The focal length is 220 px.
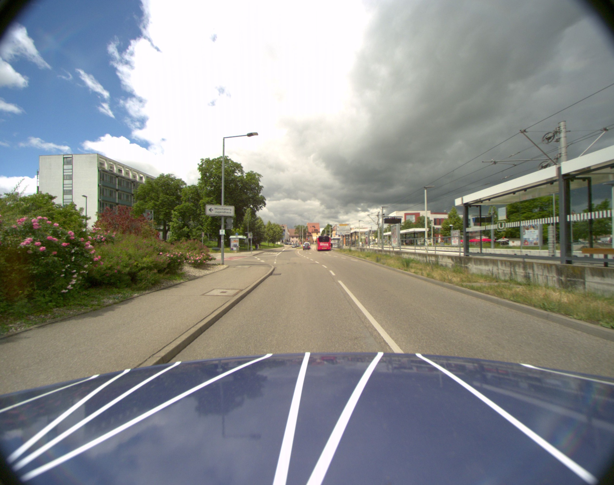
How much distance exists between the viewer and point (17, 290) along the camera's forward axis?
3903 millimetres

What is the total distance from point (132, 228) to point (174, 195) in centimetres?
3902

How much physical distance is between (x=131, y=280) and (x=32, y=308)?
2.63 metres

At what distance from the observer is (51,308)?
14.1ft

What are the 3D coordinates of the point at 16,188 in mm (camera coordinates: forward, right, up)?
(4768, -6449, 1253)

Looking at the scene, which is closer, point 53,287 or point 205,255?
point 53,287

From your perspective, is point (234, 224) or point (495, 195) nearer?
point (495, 195)

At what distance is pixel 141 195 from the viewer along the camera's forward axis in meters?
44.0

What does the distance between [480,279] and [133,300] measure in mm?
11469

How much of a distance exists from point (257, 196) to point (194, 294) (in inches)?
1479

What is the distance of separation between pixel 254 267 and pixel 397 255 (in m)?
11.0

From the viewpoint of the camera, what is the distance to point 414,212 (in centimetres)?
7903

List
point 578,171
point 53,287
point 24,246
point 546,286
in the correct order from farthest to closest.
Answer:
point 546,286 → point 578,171 → point 53,287 → point 24,246

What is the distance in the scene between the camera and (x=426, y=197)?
12.9 meters

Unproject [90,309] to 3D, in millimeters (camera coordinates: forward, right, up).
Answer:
(4929, -4978, -1469)

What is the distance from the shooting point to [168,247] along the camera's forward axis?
27.3 ft

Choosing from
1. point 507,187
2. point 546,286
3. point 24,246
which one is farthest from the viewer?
point 507,187

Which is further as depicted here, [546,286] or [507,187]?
[507,187]

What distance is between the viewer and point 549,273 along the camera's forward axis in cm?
591

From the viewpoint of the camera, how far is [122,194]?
47.9 m

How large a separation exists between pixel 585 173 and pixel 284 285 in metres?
8.94

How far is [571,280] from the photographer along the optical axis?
5404 millimetres

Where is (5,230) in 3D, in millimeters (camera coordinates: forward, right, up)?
(4311, -6061, 290)
